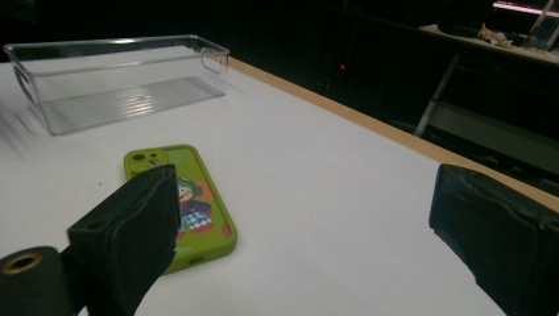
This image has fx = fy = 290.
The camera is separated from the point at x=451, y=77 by 1466 millimetres.
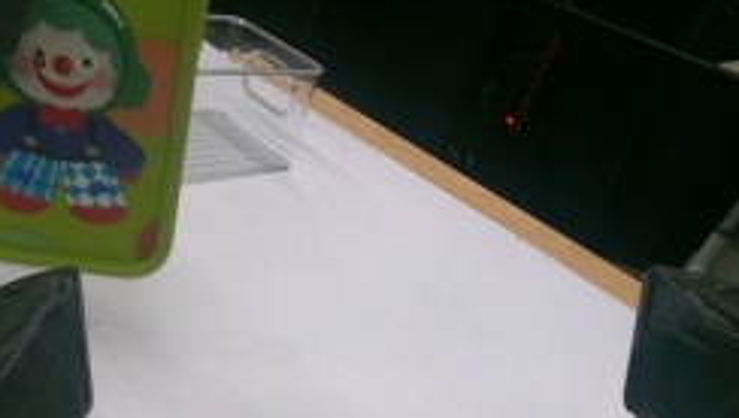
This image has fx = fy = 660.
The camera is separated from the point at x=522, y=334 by 376 millimetres.
